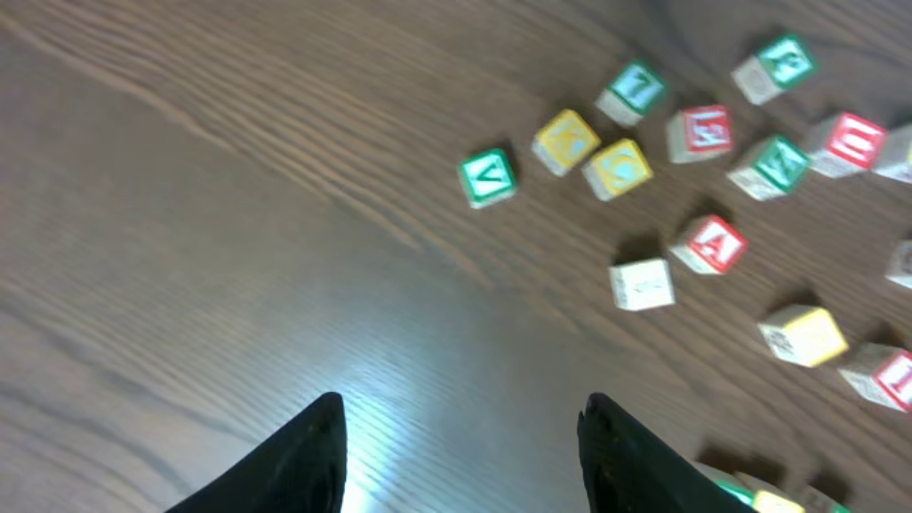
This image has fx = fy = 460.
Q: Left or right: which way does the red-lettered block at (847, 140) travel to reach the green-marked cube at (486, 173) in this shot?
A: left
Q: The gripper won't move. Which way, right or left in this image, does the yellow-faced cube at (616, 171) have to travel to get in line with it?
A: left
